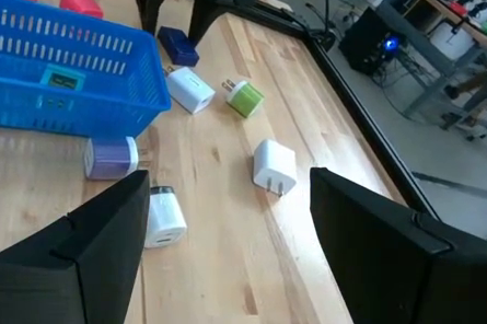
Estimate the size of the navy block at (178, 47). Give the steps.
Real size ≈ 6.2 cm
Endpoints: (166, 27), (190, 66)
Size in the image = √((190 - 166)² + (66 - 27)²) = 46 px
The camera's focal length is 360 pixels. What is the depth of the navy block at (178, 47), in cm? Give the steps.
Depth = focal length × real size / size in the image = 360 × 6.2 / 46 = 48.5 cm
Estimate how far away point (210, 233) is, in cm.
29.6
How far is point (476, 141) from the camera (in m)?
3.39
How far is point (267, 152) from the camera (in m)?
0.36
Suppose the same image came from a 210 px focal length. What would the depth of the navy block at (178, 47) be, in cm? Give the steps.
Depth = focal length × real size / size in the image = 210 × 6.2 / 46 = 28.3 cm
